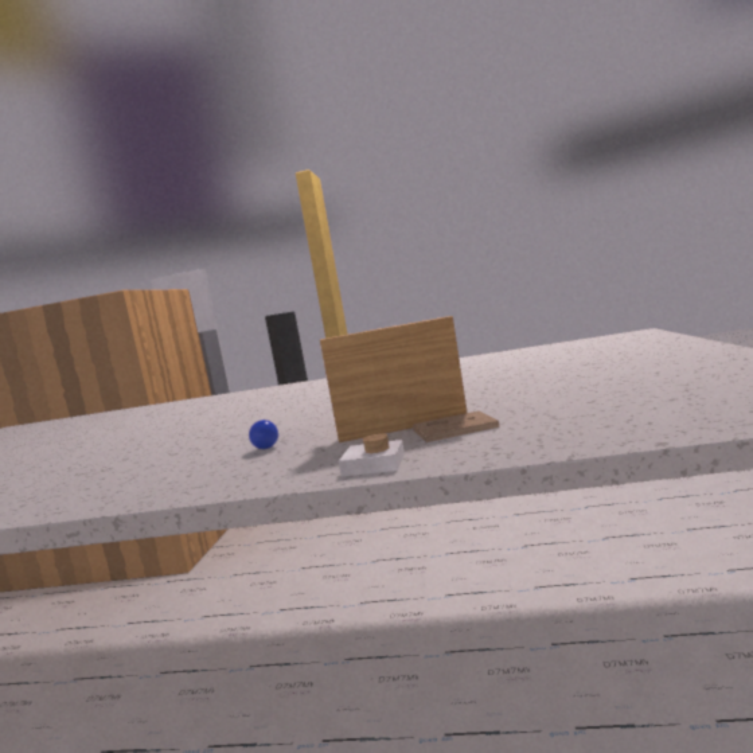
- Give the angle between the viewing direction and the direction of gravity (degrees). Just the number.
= 82
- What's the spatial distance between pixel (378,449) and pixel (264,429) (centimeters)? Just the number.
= 22.9
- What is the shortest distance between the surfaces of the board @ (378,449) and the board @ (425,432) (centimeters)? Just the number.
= 4.5
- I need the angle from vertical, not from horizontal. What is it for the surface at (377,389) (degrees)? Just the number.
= 0
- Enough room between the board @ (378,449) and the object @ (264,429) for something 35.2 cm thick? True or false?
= false
